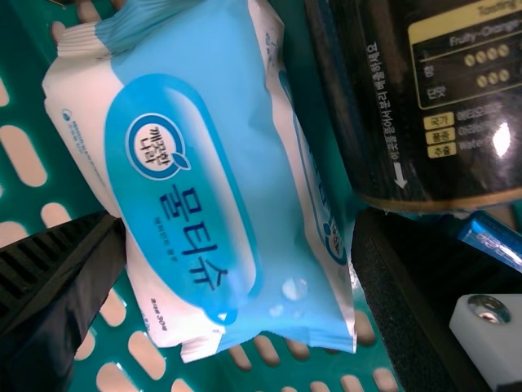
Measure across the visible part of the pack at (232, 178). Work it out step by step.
Actual size ≈ 7.2 cm
Edges: (111, 214), (312, 155)
Size in the image = √((312 − 111)² + (214 − 155)²) = 209 px
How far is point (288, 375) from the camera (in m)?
0.177
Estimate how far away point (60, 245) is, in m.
0.093
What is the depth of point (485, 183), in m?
0.071
